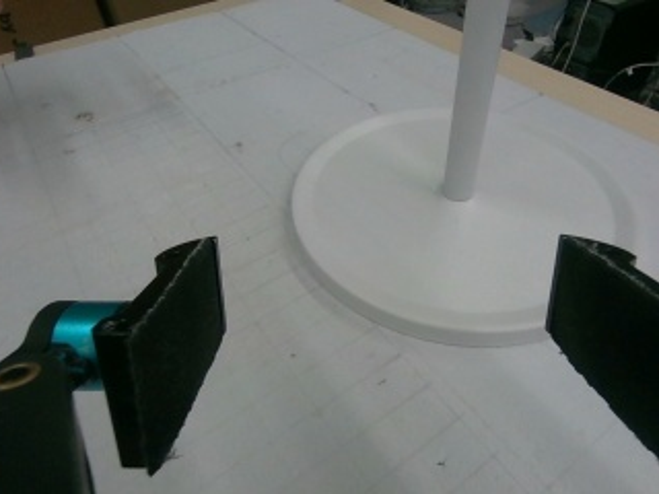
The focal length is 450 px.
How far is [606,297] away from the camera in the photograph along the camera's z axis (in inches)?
3.23

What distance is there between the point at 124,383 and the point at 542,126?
353 mm

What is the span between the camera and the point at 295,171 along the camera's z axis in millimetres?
318

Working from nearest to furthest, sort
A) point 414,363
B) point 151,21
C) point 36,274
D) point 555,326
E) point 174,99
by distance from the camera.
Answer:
point 555,326 → point 414,363 → point 36,274 → point 174,99 → point 151,21

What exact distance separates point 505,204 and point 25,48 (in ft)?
1.863

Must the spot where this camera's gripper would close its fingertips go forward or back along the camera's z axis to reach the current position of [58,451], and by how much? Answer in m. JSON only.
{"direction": "back", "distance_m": 0.065}

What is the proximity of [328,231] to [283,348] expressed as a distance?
0.073m

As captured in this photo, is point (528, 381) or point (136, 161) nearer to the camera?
point (528, 381)

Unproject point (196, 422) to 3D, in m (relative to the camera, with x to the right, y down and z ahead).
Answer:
(-0.057, 0.076, 0.193)

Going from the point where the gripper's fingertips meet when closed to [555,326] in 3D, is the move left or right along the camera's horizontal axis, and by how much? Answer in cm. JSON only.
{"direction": "right", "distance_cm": 4.1}

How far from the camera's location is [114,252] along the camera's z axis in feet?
0.894

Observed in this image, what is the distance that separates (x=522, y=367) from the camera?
200 mm

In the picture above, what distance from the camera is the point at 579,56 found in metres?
1.424

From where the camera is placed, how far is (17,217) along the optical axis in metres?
0.302

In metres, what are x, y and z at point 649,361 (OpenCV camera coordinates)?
(0.052, 0.019, 0.071)

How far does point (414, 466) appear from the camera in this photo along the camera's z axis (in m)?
0.173

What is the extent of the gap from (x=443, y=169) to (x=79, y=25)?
1.767m

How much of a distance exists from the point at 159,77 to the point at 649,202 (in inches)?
16.85

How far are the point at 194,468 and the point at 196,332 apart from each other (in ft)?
0.395

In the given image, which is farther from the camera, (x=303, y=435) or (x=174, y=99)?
(x=174, y=99)

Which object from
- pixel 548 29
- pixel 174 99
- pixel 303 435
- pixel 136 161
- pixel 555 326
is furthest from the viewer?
pixel 548 29

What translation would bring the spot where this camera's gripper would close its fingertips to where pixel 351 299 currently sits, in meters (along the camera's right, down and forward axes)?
(0.000, 0.020, 0.116)

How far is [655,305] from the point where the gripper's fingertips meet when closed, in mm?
59

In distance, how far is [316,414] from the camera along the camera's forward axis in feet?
0.628

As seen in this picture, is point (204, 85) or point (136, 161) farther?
point (204, 85)

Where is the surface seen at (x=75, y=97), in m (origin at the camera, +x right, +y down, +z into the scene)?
(-0.238, -0.140, 0.421)

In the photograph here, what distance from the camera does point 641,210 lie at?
26.9cm
